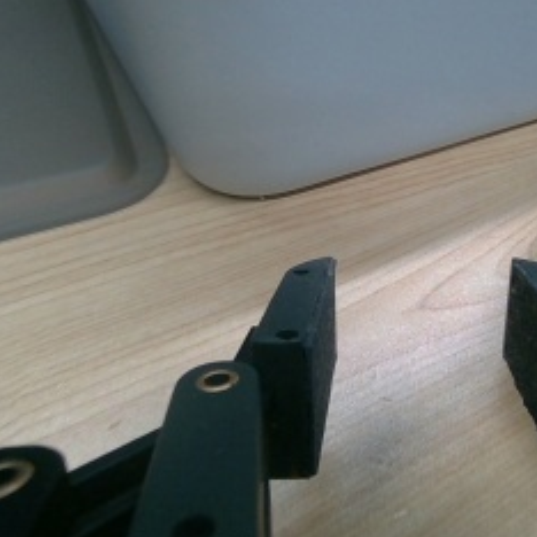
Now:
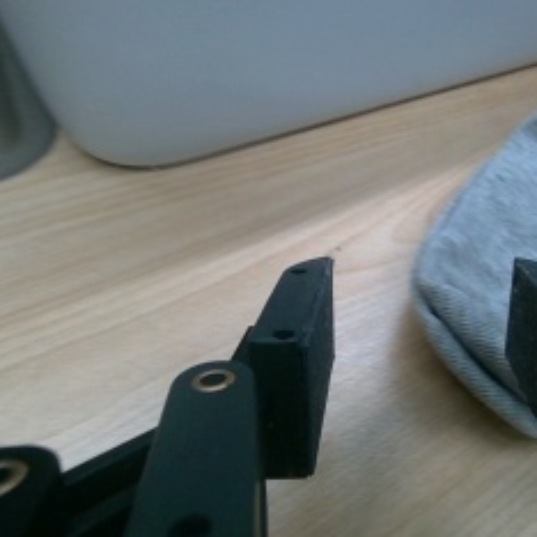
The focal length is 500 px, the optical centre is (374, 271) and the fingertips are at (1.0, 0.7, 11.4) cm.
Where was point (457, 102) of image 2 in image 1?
out of view
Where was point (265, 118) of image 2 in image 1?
[367, 149]
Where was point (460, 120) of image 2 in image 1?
out of view
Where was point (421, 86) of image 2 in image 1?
[511, 117]
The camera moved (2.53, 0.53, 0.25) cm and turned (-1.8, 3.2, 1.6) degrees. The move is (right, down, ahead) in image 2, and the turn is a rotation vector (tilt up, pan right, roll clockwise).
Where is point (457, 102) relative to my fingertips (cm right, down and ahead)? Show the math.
In image 1: out of view, so can't triangulate
Estimated depth ≈ 22.7 cm
Right of the camera = (x − centre x) × depth / focal length = (457 − 374) × 22.7 / 500 = 3.8 cm
Down from the camera = (y − centre y) × depth / focal length = (102 − 271) × 22.7 / 500 = -7.7 cm
Offset = (right, down, depth) − fingertips = (3.8, -7.7, 22.7) − (1.0, 0.7, 11.4) = (2.8, -8.4, 11.3) cm
Would closing now pinch that exact spot? no
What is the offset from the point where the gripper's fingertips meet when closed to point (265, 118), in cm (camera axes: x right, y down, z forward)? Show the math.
In image 1: (367, 149)
Lens distortion: small
Corrected for the turn = (367, 149) rotated by (1.8, -3.2, -1.6) degrees = (335, 133)
Parallax in x = 335 − 265 = 70 px
Pixels from centre = 335 − 374 = -39 px
Depth = (focal length × move right − pixels from centre × move ahead) / parallax = (500 × 2.53 − (-39) × 0.25) / 70 = (1265 − (-9.75)) / 70 = 1274.75 / 70 = 18.2 cm
Right of the camera = (x − centre x) × depth / focal length = (265 − 374) × 18.2 / 500 = -4.0 cm
Down from the camera = (y − centre y) × depth / focal length = (118 − 271) × 18.2 / 500 = -5.6 cm
Offset = (right, down, depth) − fingertips = (-4.0, -5.6, 18.2) − (1.0, 0.7, 11.4) = (-5.0, -6.3, 6.8) cm
Would closing now pinch that exact spot? no
